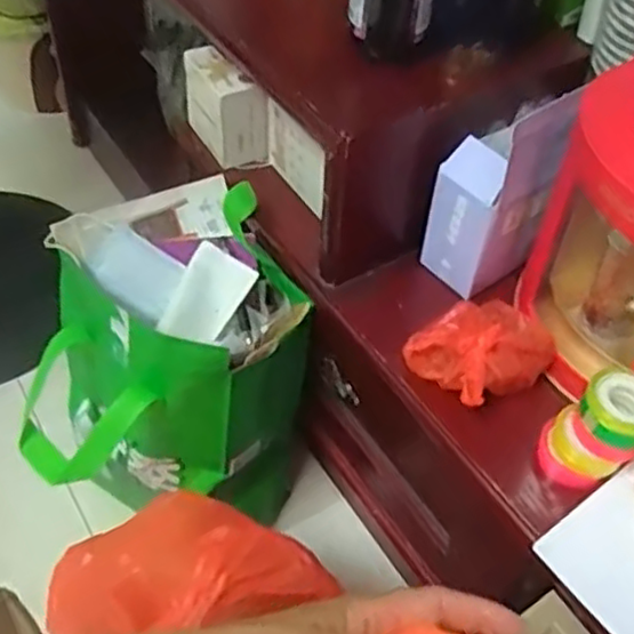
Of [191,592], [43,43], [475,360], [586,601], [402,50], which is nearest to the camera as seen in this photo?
[191,592]

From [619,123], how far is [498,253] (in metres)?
0.18

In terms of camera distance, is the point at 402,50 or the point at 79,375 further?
the point at 79,375

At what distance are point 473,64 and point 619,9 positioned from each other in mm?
132

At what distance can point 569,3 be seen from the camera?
713 mm

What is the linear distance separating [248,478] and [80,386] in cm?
19.9

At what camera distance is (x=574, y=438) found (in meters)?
0.58

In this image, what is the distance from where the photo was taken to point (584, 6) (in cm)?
70.1

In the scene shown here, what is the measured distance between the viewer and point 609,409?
55.9 cm

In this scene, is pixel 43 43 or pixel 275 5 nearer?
pixel 275 5

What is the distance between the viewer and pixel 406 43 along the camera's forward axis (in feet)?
2.17

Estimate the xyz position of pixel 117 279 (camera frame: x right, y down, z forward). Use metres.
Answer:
(-0.191, -0.037, 0.755)

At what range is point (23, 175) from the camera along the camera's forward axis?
1622 millimetres

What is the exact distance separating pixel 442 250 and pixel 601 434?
0.23 m

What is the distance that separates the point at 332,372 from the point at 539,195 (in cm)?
28.9

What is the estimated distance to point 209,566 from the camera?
465 millimetres

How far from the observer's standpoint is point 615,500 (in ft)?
1.89

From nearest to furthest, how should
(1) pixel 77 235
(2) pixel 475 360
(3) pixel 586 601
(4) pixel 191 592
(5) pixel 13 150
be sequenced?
(4) pixel 191 592, (3) pixel 586 601, (2) pixel 475 360, (1) pixel 77 235, (5) pixel 13 150

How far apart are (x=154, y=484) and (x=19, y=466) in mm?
407

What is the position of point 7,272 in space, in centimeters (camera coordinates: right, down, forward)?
(-45.4, -6.8, 116.9)

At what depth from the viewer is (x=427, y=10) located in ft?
2.09

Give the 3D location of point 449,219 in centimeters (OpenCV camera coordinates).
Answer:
(11.8, -8.7, 67.9)
